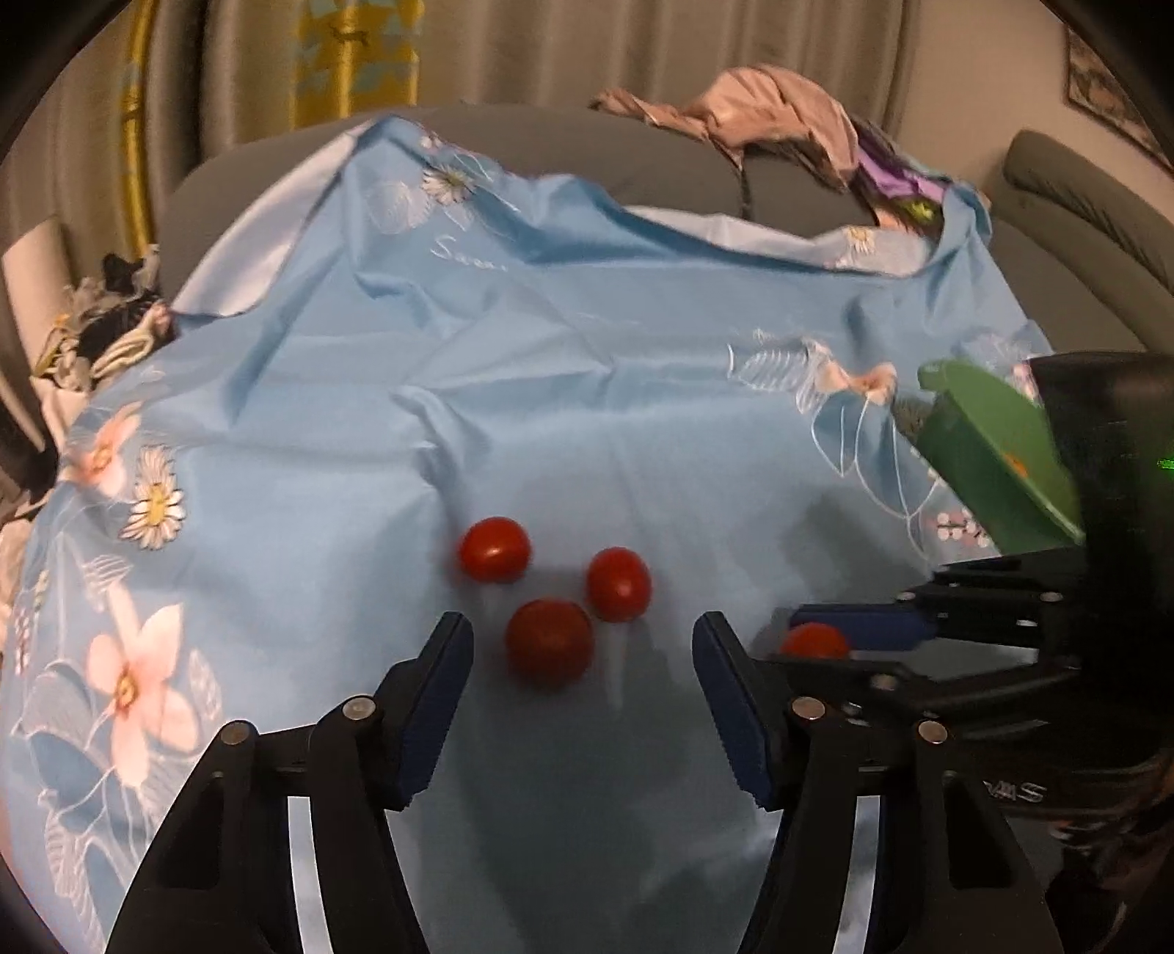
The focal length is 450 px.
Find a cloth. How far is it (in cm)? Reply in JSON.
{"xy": [422, 343], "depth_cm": 29.4}
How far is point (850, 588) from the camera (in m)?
0.196
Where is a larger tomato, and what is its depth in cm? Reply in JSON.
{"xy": [548, 634], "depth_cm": 14.5}
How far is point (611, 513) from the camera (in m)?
0.215
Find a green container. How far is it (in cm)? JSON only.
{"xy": [955, 439], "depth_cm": 20.1}
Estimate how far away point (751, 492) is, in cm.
23.5
